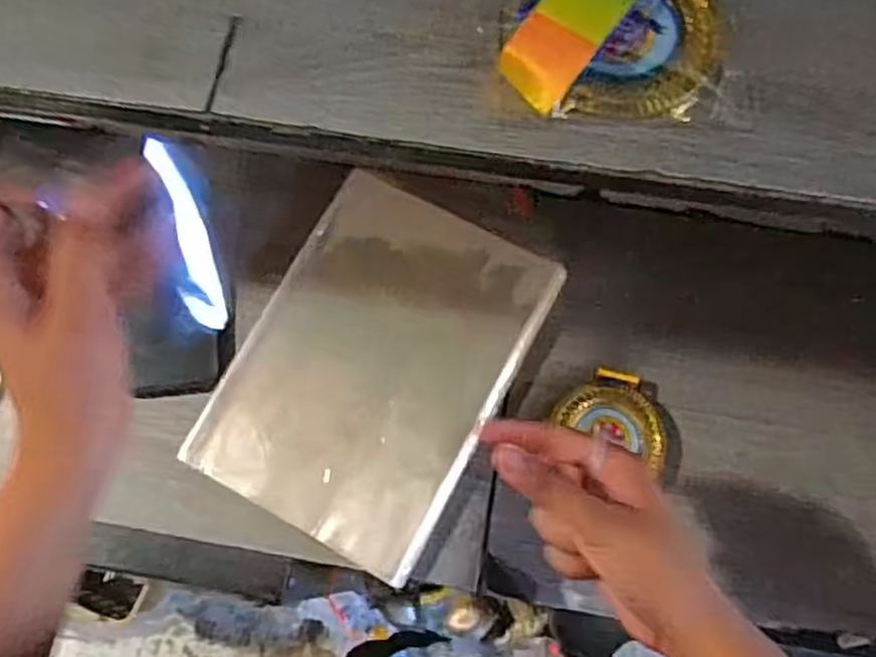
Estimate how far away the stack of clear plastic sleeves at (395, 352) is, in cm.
54.8
